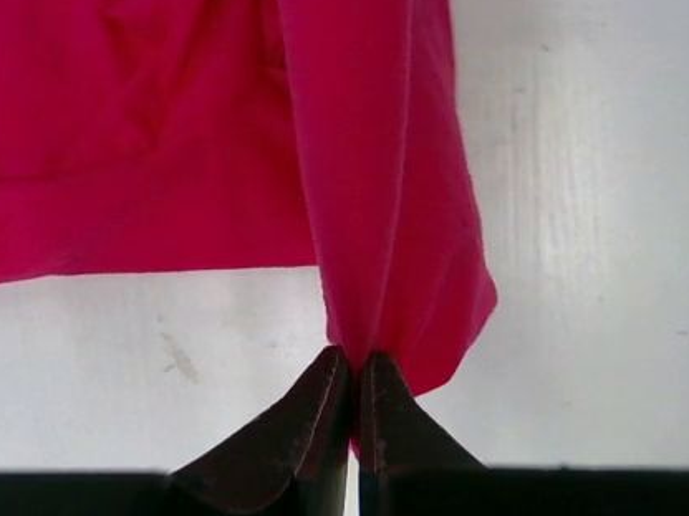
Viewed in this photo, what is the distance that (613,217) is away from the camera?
0.978 ft

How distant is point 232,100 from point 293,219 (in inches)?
2.25

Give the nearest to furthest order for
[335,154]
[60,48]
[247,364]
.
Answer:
1. [335,154]
2. [60,48]
3. [247,364]

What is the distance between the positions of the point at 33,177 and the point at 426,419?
247 millimetres

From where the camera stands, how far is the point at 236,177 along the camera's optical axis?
28.8 centimetres

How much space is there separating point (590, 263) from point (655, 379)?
0.228 ft

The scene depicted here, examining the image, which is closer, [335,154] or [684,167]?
[335,154]

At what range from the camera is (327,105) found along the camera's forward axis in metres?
0.16

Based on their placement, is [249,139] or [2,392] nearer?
[249,139]

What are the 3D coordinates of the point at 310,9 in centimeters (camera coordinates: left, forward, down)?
(0.8, 16.8, -6.3)

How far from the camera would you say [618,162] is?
294 mm

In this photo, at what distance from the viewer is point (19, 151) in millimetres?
287

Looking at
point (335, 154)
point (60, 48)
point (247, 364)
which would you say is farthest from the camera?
point (247, 364)

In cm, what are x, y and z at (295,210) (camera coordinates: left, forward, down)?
(2.2, 29.3, -2.1)

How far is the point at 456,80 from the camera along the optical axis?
0.29 m

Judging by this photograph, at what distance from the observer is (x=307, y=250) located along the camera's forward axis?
30.1cm

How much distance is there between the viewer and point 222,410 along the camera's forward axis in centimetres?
32.1

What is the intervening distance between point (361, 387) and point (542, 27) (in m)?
0.23

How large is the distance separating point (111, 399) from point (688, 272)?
28.8 centimetres

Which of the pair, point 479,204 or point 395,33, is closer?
point 395,33

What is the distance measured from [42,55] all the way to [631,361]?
11.94 inches

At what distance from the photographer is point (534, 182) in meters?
0.30

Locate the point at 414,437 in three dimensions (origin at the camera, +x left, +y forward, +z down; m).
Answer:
(-0.010, 0.090, 0.025)
